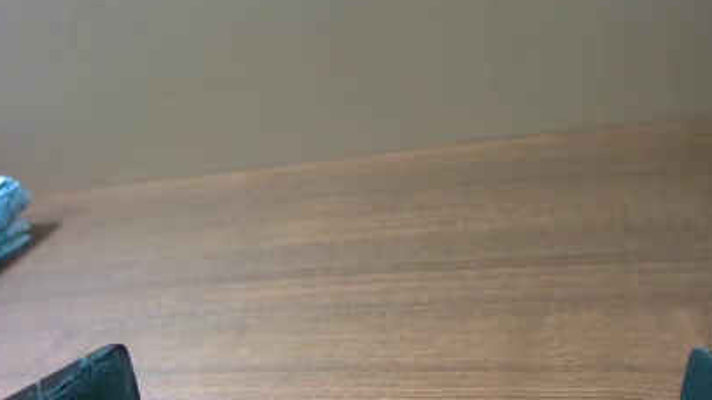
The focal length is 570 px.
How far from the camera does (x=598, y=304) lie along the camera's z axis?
0.354 meters

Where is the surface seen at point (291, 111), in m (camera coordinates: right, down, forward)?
(-0.071, -0.102, 0.661)

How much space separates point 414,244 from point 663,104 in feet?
1.001

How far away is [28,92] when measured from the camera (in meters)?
0.746

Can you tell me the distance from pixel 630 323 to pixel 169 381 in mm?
304

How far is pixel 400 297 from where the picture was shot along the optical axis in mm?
416

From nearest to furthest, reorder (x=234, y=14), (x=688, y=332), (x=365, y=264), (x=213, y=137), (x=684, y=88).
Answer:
(x=688, y=332) → (x=365, y=264) → (x=684, y=88) → (x=234, y=14) → (x=213, y=137)

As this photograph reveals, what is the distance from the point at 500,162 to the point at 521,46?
11.9cm

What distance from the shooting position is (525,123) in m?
0.594

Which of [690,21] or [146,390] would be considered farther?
[690,21]

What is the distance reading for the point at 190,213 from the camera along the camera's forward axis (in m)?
0.651

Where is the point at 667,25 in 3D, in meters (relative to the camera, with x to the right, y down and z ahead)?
(0.297, -0.166, 0.502)

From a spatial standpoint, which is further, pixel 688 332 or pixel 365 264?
pixel 365 264

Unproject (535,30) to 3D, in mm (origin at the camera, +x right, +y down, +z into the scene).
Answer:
(178, -168, 538)

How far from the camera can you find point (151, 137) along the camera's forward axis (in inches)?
28.92

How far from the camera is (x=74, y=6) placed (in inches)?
25.98

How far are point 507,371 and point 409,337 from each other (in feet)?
0.235

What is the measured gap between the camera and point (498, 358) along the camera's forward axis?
0.339 metres

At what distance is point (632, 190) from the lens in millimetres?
452

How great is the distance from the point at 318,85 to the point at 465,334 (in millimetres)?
362

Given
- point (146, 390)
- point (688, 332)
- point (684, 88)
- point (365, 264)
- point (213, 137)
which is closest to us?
point (688, 332)

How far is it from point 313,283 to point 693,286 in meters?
0.275
